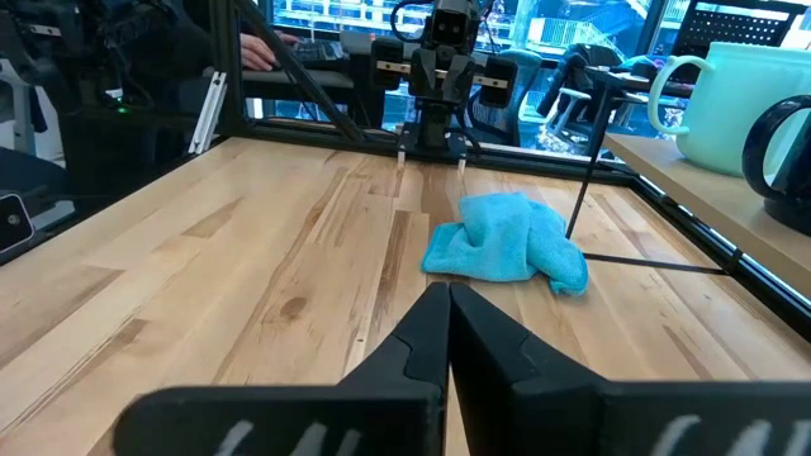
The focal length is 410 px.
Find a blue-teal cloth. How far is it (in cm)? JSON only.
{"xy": [508, 242], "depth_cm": 42.1}
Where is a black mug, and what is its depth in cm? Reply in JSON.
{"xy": [787, 195], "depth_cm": 23.2}
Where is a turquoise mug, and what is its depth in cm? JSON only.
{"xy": [753, 75], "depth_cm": 28.9}
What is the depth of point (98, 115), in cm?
74.5
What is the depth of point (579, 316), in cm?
38.6
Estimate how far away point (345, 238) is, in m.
0.465
